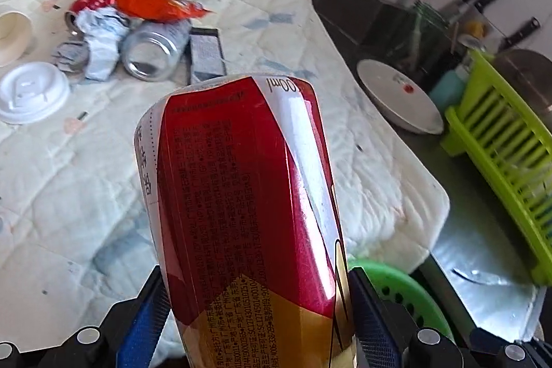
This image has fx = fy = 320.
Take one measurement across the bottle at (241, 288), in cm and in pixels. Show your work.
Actual size ≈ 5.7 cm
Opposite edges: (170, 302), (346, 268)
Size in the image = sqrt((346 - 170)^2 + (302 - 268)^2) = 179 px
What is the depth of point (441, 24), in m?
0.543
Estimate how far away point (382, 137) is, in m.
0.420
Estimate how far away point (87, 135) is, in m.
0.269
